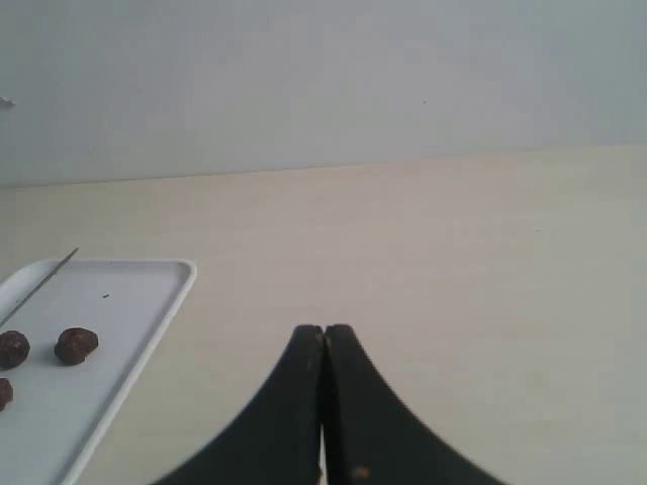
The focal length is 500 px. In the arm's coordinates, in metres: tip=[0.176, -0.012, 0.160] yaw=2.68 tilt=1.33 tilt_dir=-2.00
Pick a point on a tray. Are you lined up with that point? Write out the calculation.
Tray: pixel (59, 414)
Going straight down, the gripper lands: below the image
Gap right in the image ≈ -0.206 m
Gap up in the image ≈ 0.136 m
Image right, in the arm's axes = (cos(yaw), sin(yaw)) = (cos(2.68), sin(2.68)) = (-0.895, 0.445)
Image up, in the arm's axes = (-sin(yaw), cos(yaw)) = (-0.445, -0.895)
Move = gap right × image right + gap up × image up = -0.206 × (-0.895, 0.445) + 0.136 × (-0.445, -0.895) = (0.124, -0.213) m
Goal = tip + move = (0.176, -0.012) + (0.124, -0.213) = (0.300, -0.225) m
Length of the move = √(0.124² + (-0.213)²) = 0.246 m
Lined up (within 0.02 m)? 0.246 ≥ 0.02, so no
